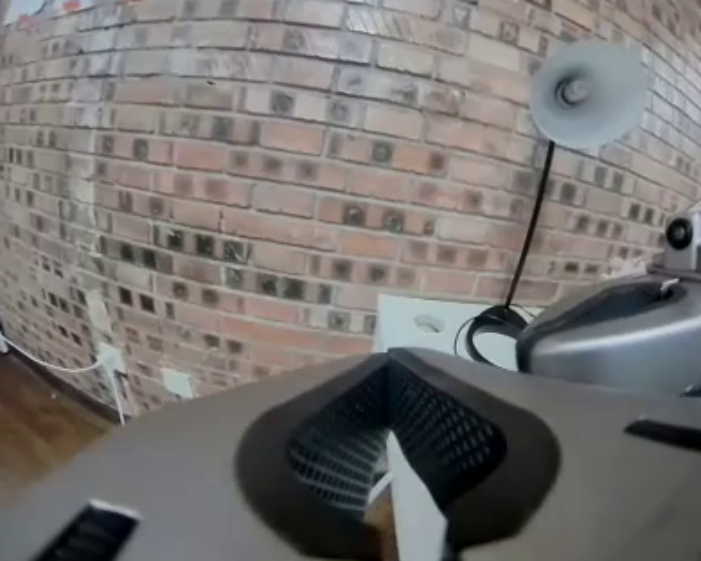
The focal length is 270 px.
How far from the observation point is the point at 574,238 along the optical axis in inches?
19.56

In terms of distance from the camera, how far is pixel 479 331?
0.458 metres

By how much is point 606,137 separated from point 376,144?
14.15 inches

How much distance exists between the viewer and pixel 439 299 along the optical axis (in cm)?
56.4

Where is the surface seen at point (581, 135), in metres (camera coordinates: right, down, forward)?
(0.296, -0.171, 0.239)

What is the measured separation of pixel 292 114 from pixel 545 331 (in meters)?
0.488

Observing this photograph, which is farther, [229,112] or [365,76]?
[229,112]

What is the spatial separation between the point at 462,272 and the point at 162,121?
0.687 meters

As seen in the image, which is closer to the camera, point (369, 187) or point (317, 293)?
point (369, 187)

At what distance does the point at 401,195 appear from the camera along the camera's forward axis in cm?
47.4

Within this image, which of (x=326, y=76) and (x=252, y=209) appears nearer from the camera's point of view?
(x=326, y=76)

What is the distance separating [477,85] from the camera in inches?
14.82

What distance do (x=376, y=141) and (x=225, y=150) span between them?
0.936 feet

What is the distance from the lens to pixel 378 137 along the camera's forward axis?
43.1 centimetres

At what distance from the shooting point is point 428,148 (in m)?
0.435

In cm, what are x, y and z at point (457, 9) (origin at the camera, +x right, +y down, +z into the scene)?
(18.8, -48.6, 31.2)

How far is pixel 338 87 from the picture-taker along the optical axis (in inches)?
15.53

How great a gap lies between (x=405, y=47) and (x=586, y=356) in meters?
0.518

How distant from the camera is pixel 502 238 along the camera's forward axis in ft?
1.651

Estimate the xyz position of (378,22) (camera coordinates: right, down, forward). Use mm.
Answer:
(38, -447, 337)

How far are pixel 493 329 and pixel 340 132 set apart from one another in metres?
0.456
